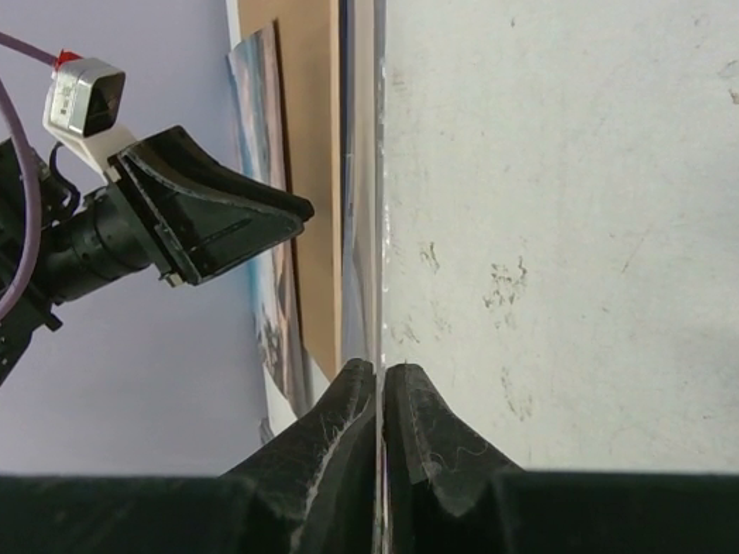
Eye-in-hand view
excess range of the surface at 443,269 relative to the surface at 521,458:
4.7 centimeters.
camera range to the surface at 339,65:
40.6 centimeters.
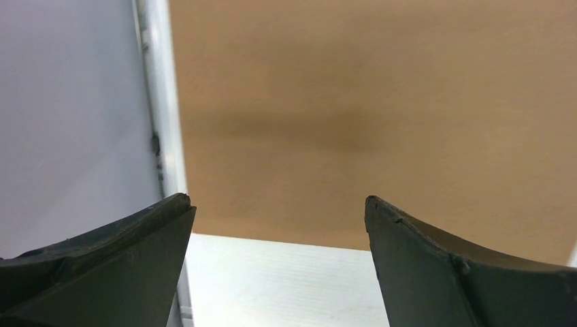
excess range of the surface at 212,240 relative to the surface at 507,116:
7.2 centimeters.
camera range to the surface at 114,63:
22.1 centimeters.
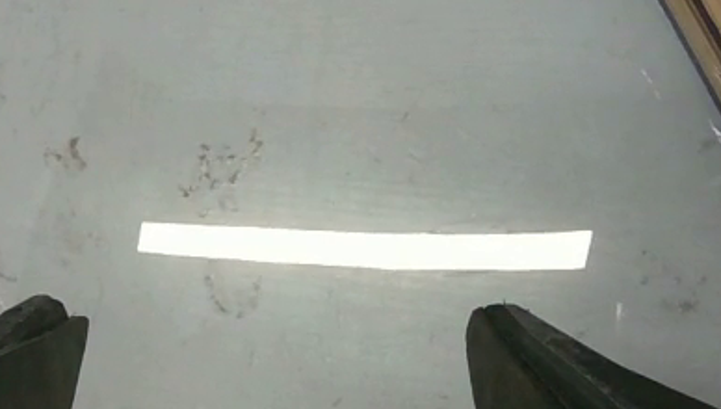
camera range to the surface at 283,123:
30.6 centimeters.
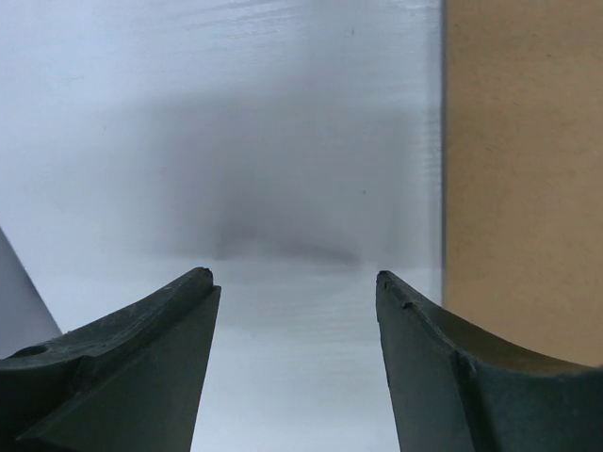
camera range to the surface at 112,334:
8.5 centimeters.
